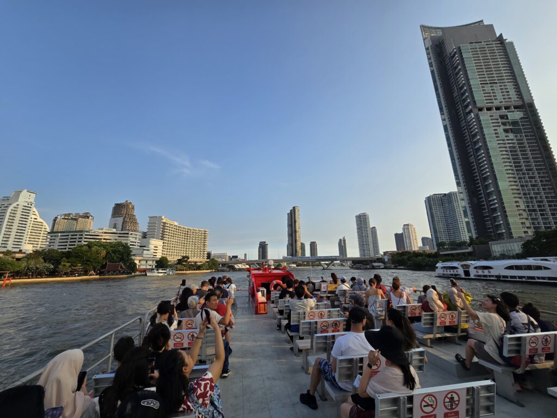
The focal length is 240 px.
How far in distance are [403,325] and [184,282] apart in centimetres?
1002

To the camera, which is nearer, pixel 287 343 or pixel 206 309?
pixel 206 309

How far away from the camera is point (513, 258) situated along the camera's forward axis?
6291 cm

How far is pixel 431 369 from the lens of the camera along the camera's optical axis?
5105 millimetres

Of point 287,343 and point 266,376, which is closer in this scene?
point 266,376

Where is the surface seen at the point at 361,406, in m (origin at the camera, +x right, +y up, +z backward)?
(0.93, -2.20, -2.70)

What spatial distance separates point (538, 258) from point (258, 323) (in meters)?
55.3

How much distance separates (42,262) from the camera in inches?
2478

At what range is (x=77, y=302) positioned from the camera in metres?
25.7

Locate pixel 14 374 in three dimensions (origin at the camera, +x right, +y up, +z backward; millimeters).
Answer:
(-9805, -6149, -8969)

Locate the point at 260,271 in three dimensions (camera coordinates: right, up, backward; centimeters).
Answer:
(-122, -420, -1614)

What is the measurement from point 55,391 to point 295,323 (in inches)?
199

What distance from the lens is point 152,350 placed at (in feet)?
10.6

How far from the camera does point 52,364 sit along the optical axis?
234 centimetres

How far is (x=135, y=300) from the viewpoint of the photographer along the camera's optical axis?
87.7 feet

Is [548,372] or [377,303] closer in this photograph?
[548,372]

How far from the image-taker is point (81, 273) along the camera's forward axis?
72.0 metres

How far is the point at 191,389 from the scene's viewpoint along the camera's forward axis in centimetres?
249

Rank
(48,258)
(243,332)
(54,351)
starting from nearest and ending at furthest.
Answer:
1. (243,332)
2. (54,351)
3. (48,258)

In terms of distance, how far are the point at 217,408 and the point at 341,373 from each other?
167 cm

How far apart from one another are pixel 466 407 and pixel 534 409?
2.45 metres

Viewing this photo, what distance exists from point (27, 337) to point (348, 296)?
58.3 feet

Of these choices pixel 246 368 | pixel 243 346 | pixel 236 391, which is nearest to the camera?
pixel 236 391
